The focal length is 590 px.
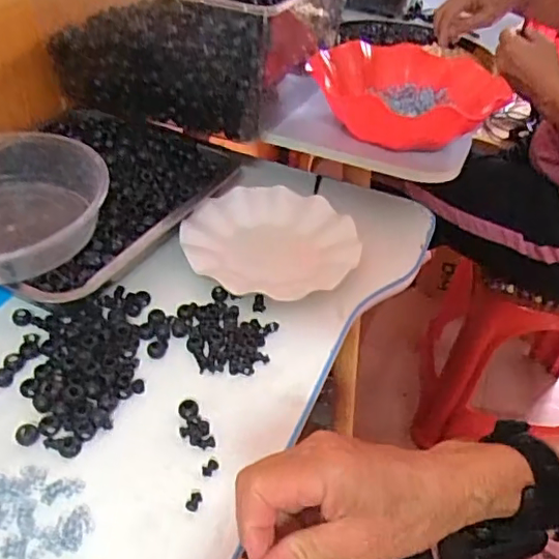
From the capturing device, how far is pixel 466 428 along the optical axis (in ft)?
3.641

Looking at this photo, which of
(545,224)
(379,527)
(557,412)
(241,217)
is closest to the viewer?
(379,527)

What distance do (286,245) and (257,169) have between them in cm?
16.1

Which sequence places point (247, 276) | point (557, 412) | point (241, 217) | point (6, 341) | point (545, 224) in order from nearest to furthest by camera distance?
point (6, 341)
point (247, 276)
point (241, 217)
point (545, 224)
point (557, 412)

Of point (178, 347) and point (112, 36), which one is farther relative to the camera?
point (112, 36)

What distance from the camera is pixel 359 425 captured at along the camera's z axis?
1.549 meters

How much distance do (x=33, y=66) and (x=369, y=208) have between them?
415mm

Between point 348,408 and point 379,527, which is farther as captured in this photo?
point 348,408

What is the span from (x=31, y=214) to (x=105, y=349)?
0.161m

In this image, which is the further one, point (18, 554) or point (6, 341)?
point (6, 341)

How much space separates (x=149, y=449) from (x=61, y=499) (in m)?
0.068

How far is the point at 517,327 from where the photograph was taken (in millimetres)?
1000

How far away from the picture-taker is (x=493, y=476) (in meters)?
0.314

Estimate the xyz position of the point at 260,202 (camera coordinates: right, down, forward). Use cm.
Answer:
(-2.1, -8.6, 66.8)

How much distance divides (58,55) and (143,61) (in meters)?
0.113

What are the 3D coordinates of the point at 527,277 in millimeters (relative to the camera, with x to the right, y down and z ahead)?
(381, -2, 894)

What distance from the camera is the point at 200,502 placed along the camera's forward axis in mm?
406

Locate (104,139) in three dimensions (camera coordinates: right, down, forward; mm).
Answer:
(-199, -158, 683)

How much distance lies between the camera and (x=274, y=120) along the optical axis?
708mm

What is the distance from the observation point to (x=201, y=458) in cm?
43.3

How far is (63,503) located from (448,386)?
0.876m

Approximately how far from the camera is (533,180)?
2.747 feet

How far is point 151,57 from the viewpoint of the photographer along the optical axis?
0.615 metres
